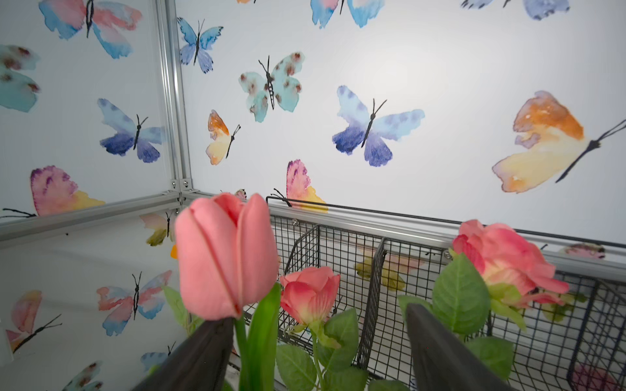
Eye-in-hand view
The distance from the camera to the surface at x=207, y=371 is 6 cm.
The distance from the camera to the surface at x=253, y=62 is 42 cm.
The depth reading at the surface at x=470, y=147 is 30 cm.
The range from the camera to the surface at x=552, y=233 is 27 cm.
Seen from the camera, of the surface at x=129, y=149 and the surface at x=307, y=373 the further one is the surface at x=129, y=149.
